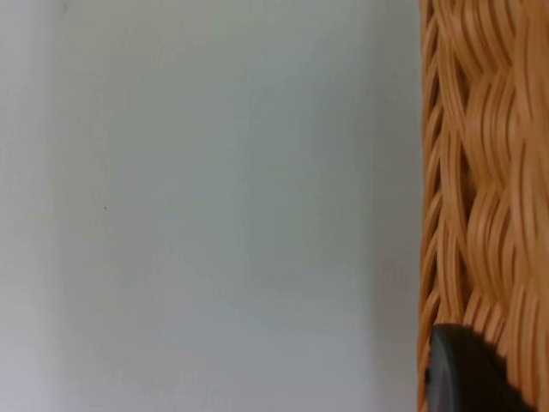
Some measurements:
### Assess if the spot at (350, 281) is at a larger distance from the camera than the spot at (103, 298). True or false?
True.

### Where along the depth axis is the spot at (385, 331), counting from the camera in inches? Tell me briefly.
Roughly 12.5 inches.

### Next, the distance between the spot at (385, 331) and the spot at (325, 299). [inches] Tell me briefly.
About 1.7 inches, straight-line.

